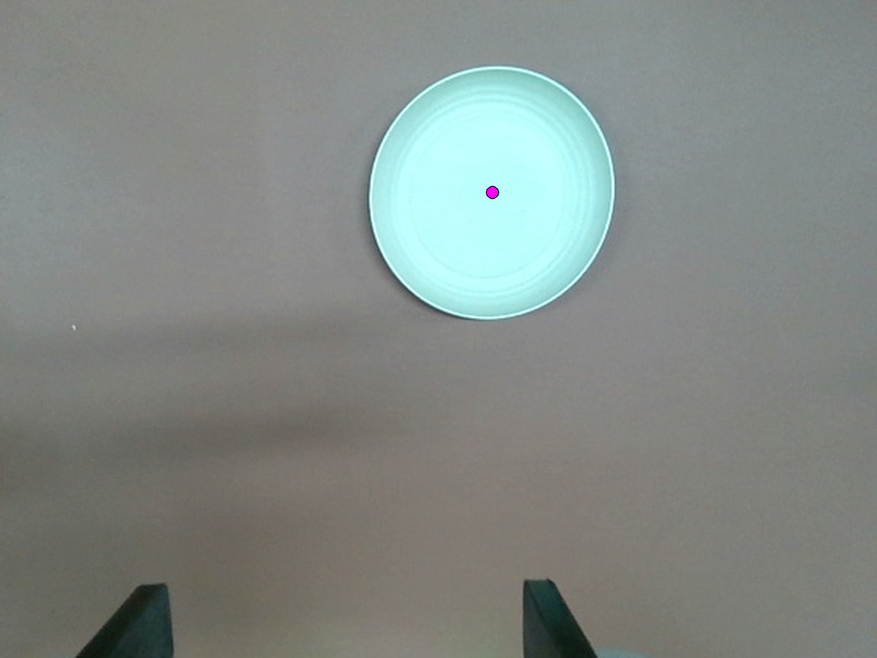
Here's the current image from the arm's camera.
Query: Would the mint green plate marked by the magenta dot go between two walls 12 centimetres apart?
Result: no
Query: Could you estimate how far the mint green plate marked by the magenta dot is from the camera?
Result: ~56.5 centimetres
